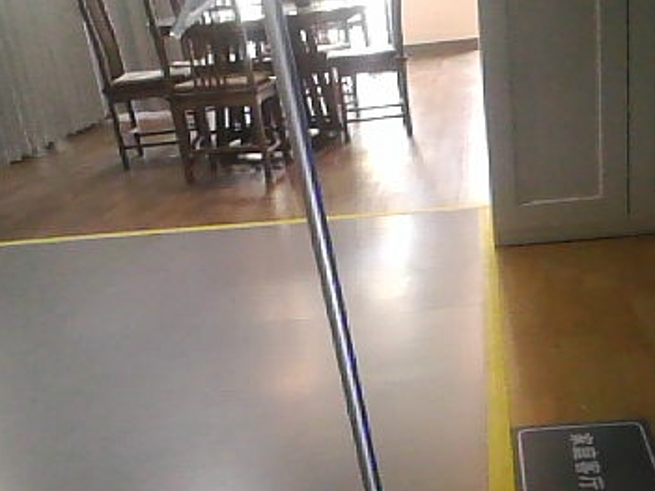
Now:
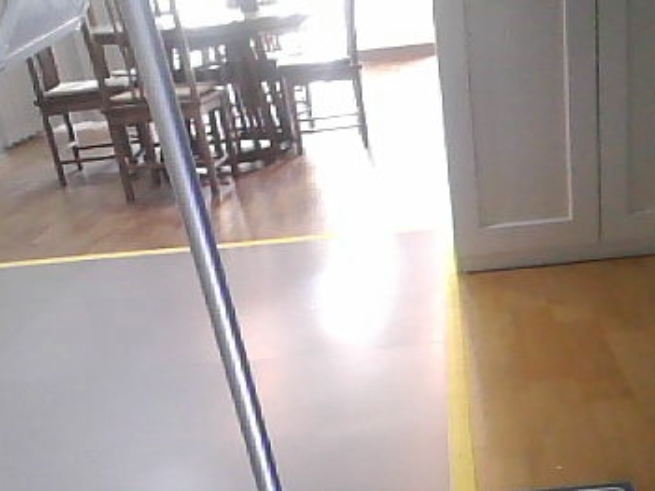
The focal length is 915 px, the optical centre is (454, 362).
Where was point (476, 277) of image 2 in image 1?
[513, 249]
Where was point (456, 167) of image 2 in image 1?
[495, 148]
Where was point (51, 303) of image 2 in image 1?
[124, 270]
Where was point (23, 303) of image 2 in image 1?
[98, 270]
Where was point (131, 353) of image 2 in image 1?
[199, 312]
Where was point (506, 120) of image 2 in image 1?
[543, 105]
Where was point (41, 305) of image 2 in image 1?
[115, 272]
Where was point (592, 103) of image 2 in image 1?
[622, 90]
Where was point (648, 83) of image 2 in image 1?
out of view
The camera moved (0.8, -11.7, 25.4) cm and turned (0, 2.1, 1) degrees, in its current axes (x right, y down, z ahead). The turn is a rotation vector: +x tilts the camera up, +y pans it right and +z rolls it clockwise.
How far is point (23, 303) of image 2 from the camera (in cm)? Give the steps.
In image 1: (98, 270)
Lens distortion: small
With the camera's turn undone = (98, 270) rotated by (0, -2.1, -1) degrees = (57, 275)
Parallax in x = 57 - 23 = 34 px
Pixels from centre = 57 - 454 = -397 px
Depth = (focal length × move right - pixels from centre × move ahead) / parallax = (915 × 0.8 - (-397) × 25.4) / 34 = (732 - (-10083.8)) / 34 = 10815.8 / 34 = 318.1 cm
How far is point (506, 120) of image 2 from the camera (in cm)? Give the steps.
In image 1: (543, 105)
Lens distortion: small
With the camera's turn undone = (543, 105) rotated by (0, -2.1, -1) degrees = (505, 105)
Parallax in y = 105 - 120 = -15 px
Pixels from centre = 105 - 362 = -257 px
Depth = (focal length × move down - pixels from centre × move ahead) / parallax = (915 × (-11.7) - (-257) × 25.4) / (-15) = (-10705.5 - (-6527.8)) / (-15) = -4177.7 / (-15) = 278.5 cm
